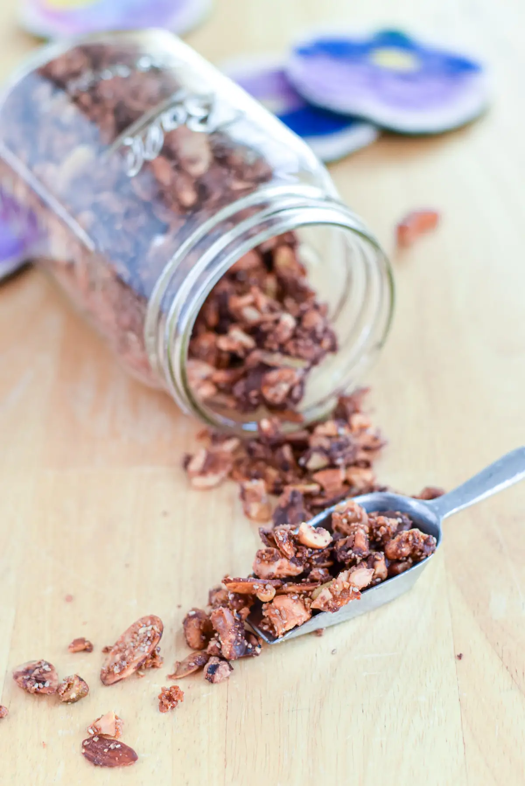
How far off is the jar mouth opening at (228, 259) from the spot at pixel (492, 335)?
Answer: Roughly 11.6 cm
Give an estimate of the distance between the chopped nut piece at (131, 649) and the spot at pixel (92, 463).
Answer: Roughly 7.8 cm
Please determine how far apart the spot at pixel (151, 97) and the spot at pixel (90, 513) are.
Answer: Roughly 13.3 cm
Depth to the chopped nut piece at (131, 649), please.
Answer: Roughly 36.2 cm
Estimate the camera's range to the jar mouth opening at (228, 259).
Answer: Roughly 38.5 cm
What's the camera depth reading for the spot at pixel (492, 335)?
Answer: Roughly 45.7 cm
